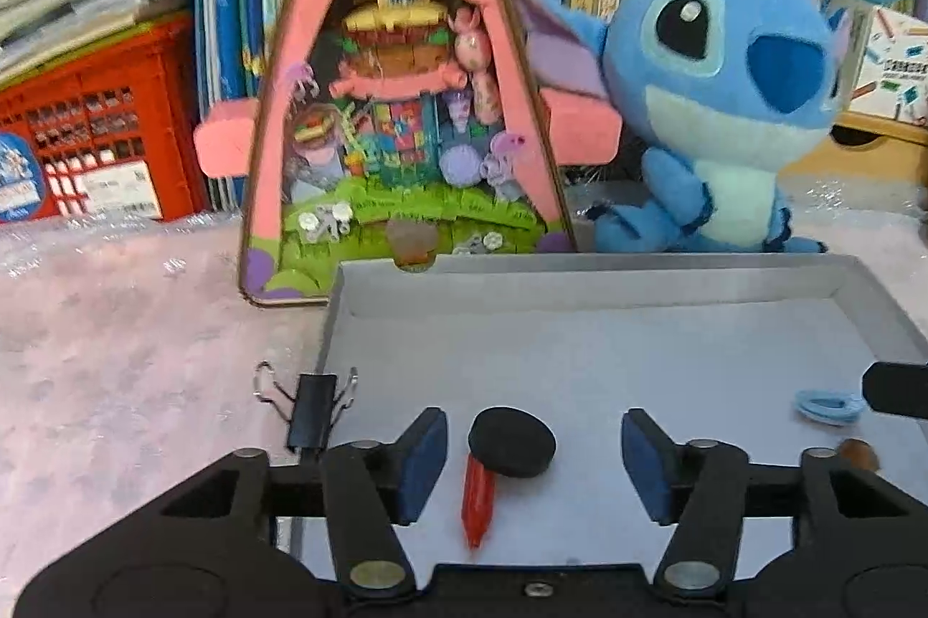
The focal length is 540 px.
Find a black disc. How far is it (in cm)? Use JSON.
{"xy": [515, 445], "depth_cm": 19.8}
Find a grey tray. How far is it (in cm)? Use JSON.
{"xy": [711, 345], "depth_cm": 26.4}
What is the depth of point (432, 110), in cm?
23.4
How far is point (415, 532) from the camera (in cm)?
17.4
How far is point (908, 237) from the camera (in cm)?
38.7
